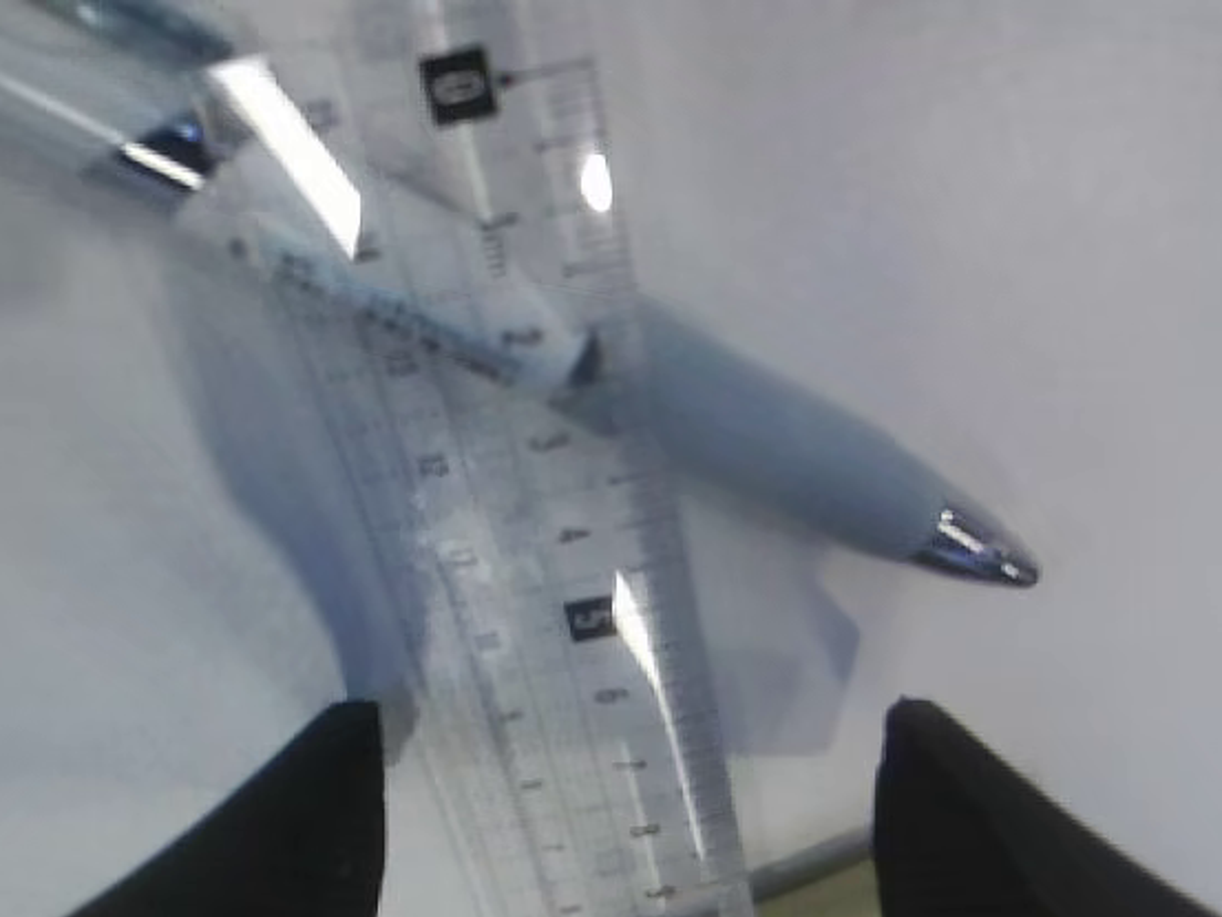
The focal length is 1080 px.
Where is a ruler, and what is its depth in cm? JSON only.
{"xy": [520, 524], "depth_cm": 10.6}
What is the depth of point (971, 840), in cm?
9.3
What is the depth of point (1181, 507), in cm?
11.5
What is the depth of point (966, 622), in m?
0.12
